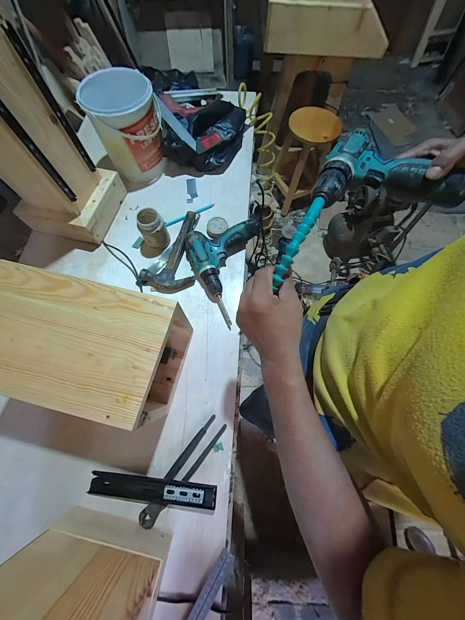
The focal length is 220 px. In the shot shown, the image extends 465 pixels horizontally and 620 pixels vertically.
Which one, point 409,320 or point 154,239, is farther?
point 154,239

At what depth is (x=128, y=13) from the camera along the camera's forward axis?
138.0 centimetres

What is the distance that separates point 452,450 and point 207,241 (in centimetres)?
55.2

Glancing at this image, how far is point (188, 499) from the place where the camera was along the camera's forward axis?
40.3 cm

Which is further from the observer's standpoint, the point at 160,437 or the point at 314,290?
the point at 314,290

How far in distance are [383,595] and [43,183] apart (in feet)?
2.54

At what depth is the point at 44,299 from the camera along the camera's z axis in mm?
348

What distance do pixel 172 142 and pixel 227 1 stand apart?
1.60 meters

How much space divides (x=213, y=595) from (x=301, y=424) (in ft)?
1.34

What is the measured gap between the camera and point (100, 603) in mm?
261

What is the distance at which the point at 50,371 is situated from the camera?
0.31 m

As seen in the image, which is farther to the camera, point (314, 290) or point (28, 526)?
point (314, 290)

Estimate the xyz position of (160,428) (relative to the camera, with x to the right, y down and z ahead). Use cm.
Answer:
(-15.5, 25.6, 48.1)

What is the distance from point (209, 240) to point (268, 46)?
120.4 centimetres

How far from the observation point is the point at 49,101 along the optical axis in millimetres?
436

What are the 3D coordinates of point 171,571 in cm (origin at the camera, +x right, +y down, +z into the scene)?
(-10.8, 46.7, 39.7)

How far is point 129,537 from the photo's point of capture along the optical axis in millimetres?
371

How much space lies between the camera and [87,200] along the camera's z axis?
1.894 ft

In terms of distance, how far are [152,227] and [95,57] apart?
1127 millimetres

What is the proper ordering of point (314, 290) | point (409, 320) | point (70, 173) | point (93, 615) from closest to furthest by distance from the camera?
1. point (409, 320)
2. point (93, 615)
3. point (70, 173)
4. point (314, 290)

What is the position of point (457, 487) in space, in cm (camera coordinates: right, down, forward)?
(13.3, 10.5, 13.1)

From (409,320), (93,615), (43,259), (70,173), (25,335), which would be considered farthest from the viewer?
(43,259)

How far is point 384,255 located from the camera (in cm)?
124.3
